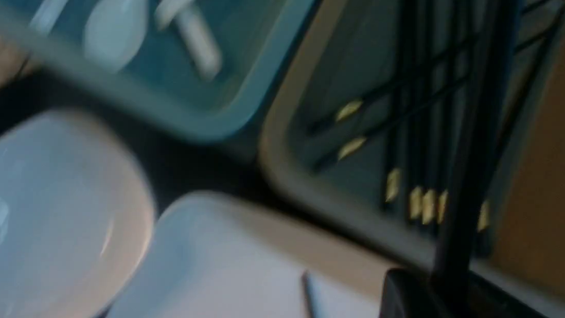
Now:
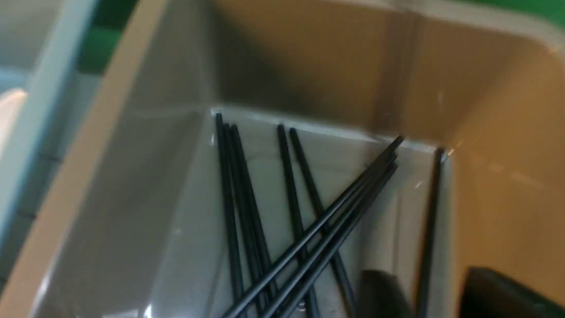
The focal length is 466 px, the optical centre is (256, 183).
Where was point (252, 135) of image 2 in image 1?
out of view
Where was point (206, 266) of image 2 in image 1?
[389, 51]
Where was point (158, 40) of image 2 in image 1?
out of view
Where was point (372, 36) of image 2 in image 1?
out of view
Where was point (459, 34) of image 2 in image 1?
out of view
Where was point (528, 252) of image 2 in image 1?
out of view
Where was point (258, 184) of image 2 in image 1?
[434, 10]
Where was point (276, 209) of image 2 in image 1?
[442, 30]
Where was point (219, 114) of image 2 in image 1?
out of view
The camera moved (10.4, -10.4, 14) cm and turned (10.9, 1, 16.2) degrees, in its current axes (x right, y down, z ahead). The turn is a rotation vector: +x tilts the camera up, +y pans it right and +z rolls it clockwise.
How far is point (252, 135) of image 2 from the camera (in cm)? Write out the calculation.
Match in image 1: out of view, so can't triangulate
Estimated depth ≈ 29.3 cm
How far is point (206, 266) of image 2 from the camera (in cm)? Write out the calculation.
Match in image 1: (389, 51)
Lens distortion: small
Corrected for the turn = (389, 51) rotated by (-10.9, -1, -16.2) degrees = (347, 113)
Shift in y = 113 - 266 = -153 px
Pixels from centre = 113 - 183 = -70 px
Depth = (focal length * move down - pixels from centre * move ahead) / shift = (466 * (-10.4) - (-70) * 14) / (-153) = (-4846.4 - (-980)) / (-153) = -3866.4 / (-153) = 25.3 cm
